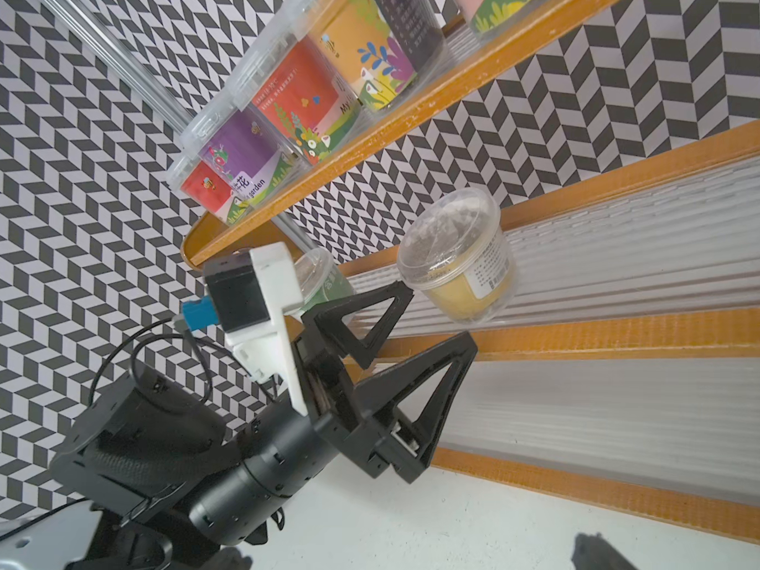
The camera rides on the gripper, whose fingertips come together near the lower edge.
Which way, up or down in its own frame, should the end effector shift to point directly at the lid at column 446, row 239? In the gripper frame, pointing straight at the lid at column 446, row 239 requires the gripper to move up.
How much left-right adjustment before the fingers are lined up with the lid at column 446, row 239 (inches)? The left/right displacement of the lid at column 446, row 239 relative to the tool tip is 1.4in to the right.
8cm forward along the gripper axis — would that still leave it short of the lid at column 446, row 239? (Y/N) Y
